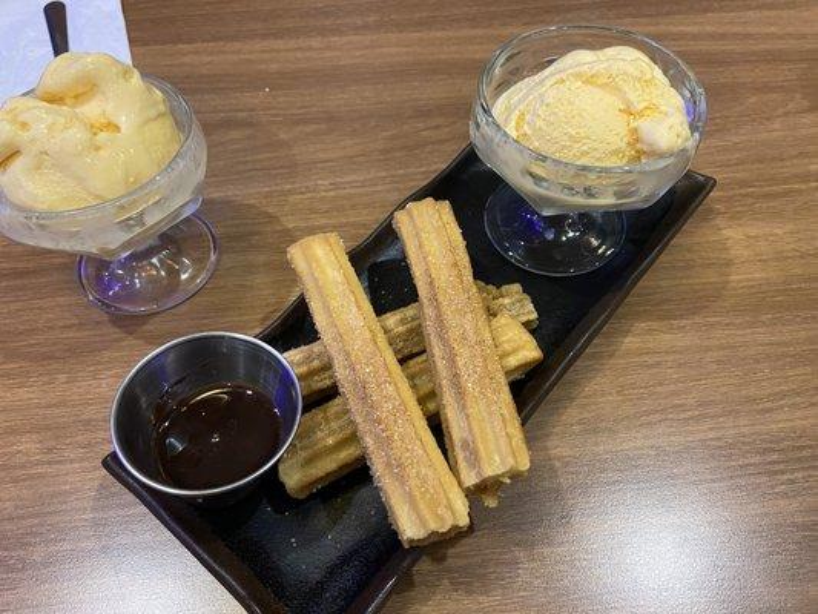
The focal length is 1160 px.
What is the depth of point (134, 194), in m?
0.44
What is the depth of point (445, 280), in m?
0.46
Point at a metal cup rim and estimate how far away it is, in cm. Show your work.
Position in the image: (215, 488)
Endpoints: (118, 458), (295, 375)
Apparent size = √((295 − 118)² + (458 − 375)²) = 195 px
Actual size ≈ 6.7 cm
Depth = focal length × actual size ÷ apparent size = 1160 × 6.7 ÷ 195 = 39.9 cm
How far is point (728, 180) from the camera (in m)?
0.55
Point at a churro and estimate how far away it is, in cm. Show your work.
Position in the image: (379, 396)
Endpoints: (309, 237), (441, 538)
Apparent size = √((441 − 309)² + (538 − 237)²) = 329 px
Actual size ≈ 12.1 cm
Depth = focal length × actual size ÷ apparent size = 1160 × 12.1 ÷ 329 = 42.7 cm
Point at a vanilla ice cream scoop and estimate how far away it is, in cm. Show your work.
Position in the image: (596, 109)
Endpoints: (493, 106), (683, 111)
Apparent size = √((683 − 493)² + (111 − 106)²) = 190 px
Actual size ≈ 7.7 cm
Depth = focal length × actual size ÷ apparent size = 1160 × 7.7 ÷ 190 = 47.0 cm
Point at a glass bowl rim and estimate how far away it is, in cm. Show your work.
Position in the image: (576, 166)
Endpoints: (481, 77), (705, 120)
Apparent size = √((705 − 481)² + (120 − 77)²) = 228 px
Actual size ≈ 9.4 cm
Depth = focal length × actual size ÷ apparent size = 1160 × 9.4 ÷ 228 = 47.8 cm
